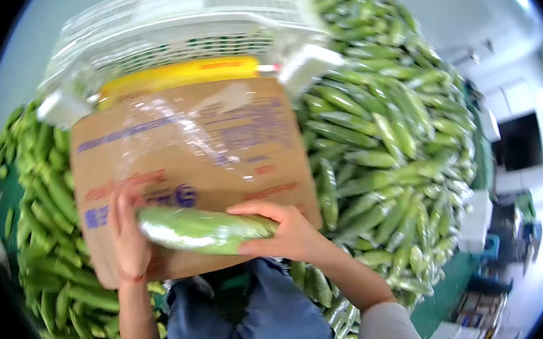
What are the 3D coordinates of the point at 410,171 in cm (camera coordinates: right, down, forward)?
(52.2, 1.2, 59.9)

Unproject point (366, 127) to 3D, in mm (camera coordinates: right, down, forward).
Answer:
(334, -147, 623)

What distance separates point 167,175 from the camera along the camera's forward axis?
29.8 centimetres

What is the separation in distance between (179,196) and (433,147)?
829mm

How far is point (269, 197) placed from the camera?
34.8 centimetres

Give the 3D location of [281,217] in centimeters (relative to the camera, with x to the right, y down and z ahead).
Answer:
(1.2, 5.9, 23.7)

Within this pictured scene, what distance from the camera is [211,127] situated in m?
0.330

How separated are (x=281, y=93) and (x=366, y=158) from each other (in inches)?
16.66

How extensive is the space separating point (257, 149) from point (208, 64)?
24.3 cm

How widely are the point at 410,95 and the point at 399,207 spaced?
16.86 inches

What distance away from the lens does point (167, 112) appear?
1.007 feet

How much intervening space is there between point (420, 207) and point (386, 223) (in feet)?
0.541

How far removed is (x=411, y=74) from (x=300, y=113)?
49.9 centimetres

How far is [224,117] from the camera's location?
0.341m

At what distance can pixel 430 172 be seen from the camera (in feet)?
1.898

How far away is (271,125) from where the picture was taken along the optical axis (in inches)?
14.69

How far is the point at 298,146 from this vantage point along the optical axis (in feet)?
1.272

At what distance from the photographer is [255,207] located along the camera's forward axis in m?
0.238
